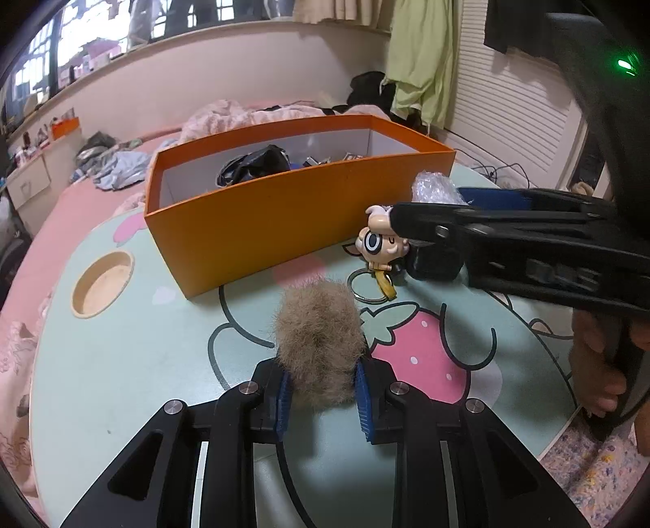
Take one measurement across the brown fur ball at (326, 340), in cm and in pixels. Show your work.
Real span ≈ 3.7 cm
Edges: (277, 355), (362, 330)
Apparent span = √((362 − 277)² + (355 − 330)²) = 89 px
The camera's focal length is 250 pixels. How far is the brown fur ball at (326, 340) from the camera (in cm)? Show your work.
Depth = focal length × real span ÷ apparent span = 250 × 3.7 ÷ 89 = 10.4 cm
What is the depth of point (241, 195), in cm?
11.7
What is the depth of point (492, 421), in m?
0.055
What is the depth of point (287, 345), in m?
0.096
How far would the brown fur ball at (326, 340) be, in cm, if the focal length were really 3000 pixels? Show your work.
Depth = focal length × real span ÷ apparent span = 3000 × 3.7 ÷ 89 = 124.7 cm
